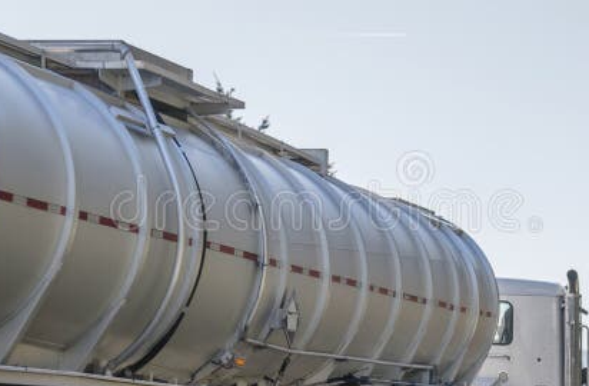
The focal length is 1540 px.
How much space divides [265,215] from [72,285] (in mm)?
3247

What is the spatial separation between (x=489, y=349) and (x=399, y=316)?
364 centimetres

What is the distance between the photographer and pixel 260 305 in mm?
13096

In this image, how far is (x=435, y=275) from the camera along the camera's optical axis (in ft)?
57.3

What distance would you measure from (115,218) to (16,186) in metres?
1.25

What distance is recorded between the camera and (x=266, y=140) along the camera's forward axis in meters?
15.1

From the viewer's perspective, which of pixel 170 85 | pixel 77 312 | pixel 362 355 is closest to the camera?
pixel 77 312

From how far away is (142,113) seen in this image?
40.2 ft

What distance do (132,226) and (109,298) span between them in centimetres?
53

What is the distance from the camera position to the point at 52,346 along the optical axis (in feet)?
35.1

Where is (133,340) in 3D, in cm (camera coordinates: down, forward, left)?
(110, 1150, 120)

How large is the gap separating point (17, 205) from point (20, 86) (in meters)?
1.10

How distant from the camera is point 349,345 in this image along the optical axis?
1531 cm

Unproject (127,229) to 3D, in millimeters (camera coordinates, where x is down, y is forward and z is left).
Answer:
(256, 10808, 1167)

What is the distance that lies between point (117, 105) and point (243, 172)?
1769 millimetres

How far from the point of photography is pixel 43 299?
10.1 m

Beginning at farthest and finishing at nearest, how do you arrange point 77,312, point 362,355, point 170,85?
point 362,355 → point 170,85 → point 77,312

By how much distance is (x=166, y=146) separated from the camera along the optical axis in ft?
39.2

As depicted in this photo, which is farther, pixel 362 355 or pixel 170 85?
pixel 362 355

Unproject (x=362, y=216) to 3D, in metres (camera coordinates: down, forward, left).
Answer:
(0.24, 15.93, -0.70)

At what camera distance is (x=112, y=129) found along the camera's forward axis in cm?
1128

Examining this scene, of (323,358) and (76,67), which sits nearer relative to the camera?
(76,67)
